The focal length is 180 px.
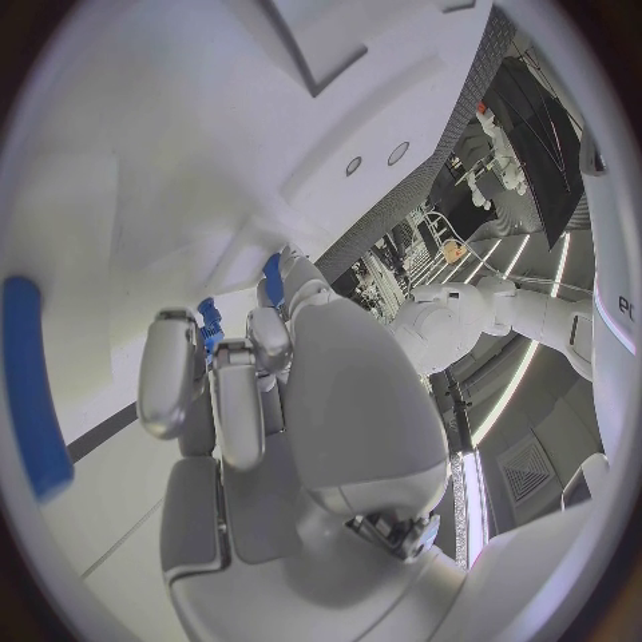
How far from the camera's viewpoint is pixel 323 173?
9.1cm

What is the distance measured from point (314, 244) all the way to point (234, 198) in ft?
0.392

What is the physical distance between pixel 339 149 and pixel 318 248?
0.407ft

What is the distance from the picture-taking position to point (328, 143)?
0.076 m

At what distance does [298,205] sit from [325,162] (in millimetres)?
29

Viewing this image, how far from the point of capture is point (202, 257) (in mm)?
85

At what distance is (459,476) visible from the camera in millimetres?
416

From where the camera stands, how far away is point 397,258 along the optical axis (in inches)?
28.28

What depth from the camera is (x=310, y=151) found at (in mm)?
76

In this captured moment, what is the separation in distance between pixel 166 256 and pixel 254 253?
2.51 inches

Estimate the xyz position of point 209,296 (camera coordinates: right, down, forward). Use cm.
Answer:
(-8.0, -1.5, 12.2)

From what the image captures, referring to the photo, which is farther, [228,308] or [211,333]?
[228,308]

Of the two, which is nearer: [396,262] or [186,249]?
[186,249]

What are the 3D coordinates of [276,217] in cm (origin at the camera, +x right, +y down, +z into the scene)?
(-2.5, -5.2, 10.4)

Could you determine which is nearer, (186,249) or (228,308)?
(186,249)

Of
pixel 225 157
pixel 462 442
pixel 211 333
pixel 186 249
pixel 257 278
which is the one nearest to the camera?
pixel 225 157

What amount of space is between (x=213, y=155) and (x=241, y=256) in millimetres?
67

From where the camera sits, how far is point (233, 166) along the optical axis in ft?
0.185

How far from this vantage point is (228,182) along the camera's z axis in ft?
0.200

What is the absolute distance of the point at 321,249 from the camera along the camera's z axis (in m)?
0.215

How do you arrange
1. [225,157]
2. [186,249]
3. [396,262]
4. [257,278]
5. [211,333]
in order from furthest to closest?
[396,262], [257,278], [211,333], [186,249], [225,157]

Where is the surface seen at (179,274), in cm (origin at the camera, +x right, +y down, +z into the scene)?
(-7.3, -2.0, 8.0)
